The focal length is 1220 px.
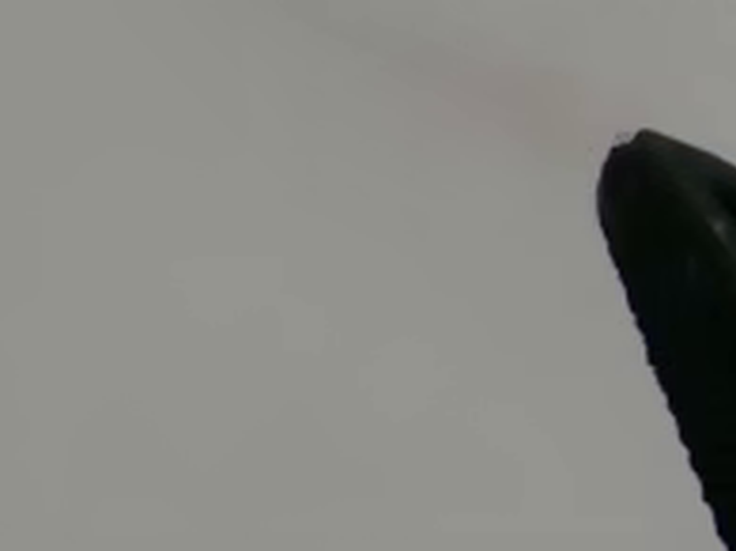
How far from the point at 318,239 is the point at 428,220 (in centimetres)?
3.2

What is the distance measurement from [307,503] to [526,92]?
172 millimetres

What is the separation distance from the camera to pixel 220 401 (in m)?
0.292

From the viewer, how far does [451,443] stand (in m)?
0.296

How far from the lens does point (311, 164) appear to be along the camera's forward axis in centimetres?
35.8

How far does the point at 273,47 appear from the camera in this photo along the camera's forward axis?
39.7 centimetres

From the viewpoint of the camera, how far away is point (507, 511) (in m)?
0.286

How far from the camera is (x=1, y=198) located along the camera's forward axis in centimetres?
32.6

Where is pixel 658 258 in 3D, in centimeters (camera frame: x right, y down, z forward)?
(2.4, -0.2, 11.9)

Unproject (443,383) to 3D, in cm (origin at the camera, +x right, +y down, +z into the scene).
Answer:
(1.6, 2.5, 30.9)

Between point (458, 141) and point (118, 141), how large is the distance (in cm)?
9.9

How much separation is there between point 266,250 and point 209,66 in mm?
83

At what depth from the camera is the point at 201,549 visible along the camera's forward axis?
263 millimetres

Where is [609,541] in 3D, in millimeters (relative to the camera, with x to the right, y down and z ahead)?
(48, 56, 286)

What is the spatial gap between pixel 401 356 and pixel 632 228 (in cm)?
19.1

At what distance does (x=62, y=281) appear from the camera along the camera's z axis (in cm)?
30.9

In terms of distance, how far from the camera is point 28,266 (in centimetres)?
31.0

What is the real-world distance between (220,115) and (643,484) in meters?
0.154
